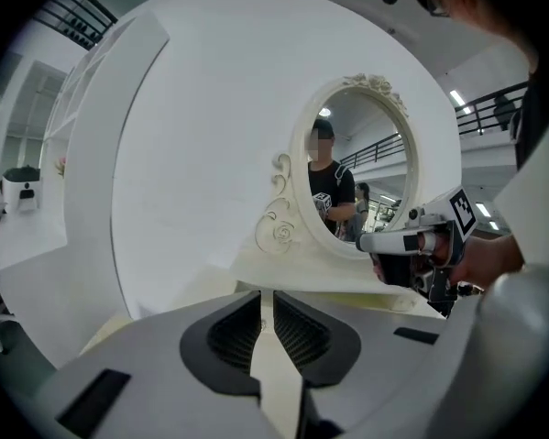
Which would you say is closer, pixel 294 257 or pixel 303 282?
pixel 303 282

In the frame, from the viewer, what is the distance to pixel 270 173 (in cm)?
40.8

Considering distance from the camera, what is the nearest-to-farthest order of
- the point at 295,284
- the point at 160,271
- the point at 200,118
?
1. the point at 295,284
2. the point at 200,118
3. the point at 160,271

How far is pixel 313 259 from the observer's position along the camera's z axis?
440 millimetres

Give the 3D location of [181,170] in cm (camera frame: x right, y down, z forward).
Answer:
(-32.9, -17.7, 42.0)

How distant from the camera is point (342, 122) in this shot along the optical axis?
1.332 feet

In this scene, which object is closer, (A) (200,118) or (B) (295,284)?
(B) (295,284)

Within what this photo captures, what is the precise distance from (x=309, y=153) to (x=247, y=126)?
21.2cm

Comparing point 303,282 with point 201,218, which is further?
point 201,218

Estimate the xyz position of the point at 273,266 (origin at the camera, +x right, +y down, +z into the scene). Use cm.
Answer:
(-0.3, 14.1, 40.2)

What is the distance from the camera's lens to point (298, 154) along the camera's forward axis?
1.245ft

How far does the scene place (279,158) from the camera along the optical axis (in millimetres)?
384

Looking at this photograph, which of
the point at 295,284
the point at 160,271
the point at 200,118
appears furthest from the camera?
the point at 160,271

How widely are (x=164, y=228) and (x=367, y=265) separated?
0.79 m

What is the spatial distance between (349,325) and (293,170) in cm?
38.9

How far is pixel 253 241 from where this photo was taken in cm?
42.6

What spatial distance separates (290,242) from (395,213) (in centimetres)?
45.0

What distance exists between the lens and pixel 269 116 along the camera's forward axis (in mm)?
382

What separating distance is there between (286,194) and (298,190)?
0.123 ft

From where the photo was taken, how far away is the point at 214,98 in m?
0.38

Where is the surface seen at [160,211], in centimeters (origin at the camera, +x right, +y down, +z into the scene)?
(-43.8, -3.4, 44.5)

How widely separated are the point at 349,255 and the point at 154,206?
0.75 metres

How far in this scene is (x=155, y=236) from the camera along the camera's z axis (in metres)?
0.46
